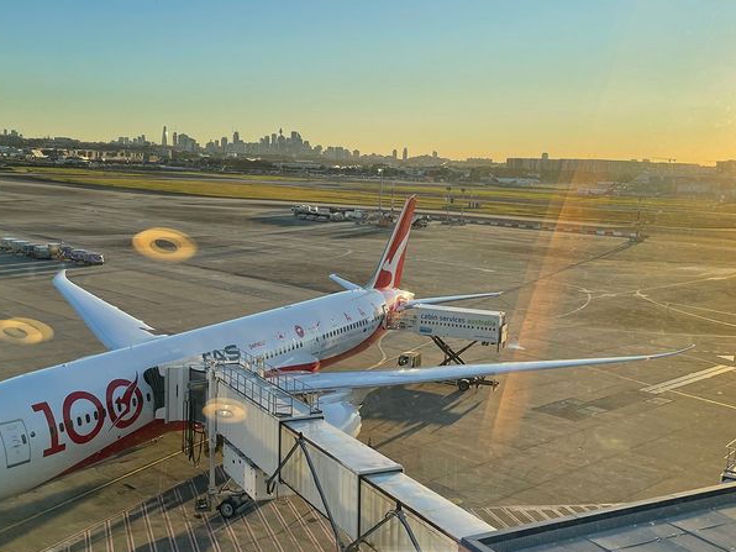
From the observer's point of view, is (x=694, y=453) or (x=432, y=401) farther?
(x=432, y=401)

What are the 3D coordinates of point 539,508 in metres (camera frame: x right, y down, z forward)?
(5.95, 8.08, 26.58)

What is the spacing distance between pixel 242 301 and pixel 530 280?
105ft

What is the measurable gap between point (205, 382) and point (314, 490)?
9680mm

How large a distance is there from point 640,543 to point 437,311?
109ft

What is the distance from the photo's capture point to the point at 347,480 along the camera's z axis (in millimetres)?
16081

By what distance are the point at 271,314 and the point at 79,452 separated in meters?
12.7

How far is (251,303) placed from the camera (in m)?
61.0

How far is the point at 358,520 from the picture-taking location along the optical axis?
1562 centimetres

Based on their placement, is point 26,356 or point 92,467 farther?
point 26,356

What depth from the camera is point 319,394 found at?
2995 centimetres

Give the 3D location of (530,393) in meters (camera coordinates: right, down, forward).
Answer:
(8.59, 6.21, 40.59)

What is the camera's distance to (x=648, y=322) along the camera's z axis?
196ft

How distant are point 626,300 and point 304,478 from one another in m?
57.0

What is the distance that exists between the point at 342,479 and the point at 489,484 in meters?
13.5

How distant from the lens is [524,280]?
259 ft

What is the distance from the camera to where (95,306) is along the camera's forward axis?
4132 cm

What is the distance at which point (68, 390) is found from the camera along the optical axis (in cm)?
2390

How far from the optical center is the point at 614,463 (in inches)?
1213

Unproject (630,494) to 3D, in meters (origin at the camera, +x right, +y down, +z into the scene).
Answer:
(9.60, 8.00, 27.92)

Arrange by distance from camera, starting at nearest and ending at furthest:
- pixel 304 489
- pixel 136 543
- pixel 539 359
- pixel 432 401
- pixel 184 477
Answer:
1. pixel 304 489
2. pixel 136 543
3. pixel 184 477
4. pixel 432 401
5. pixel 539 359

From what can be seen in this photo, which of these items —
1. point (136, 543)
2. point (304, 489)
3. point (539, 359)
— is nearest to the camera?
point (304, 489)
